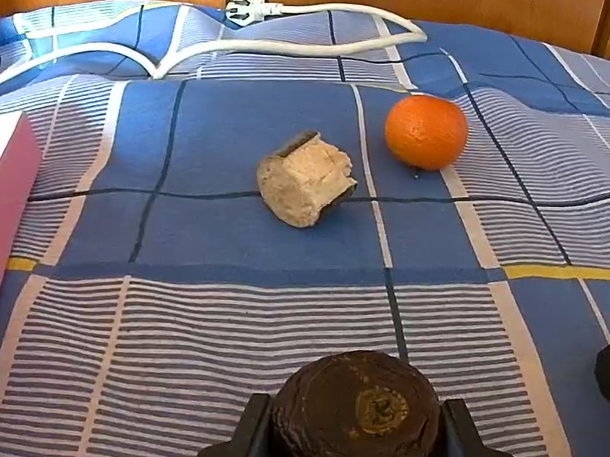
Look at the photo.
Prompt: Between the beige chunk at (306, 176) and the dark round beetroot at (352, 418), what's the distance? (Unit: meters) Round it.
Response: 0.10 m

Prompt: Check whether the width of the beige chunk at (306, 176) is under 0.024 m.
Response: no

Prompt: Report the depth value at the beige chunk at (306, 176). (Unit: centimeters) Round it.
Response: 17 cm

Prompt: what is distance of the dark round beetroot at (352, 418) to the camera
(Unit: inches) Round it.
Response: 4 in

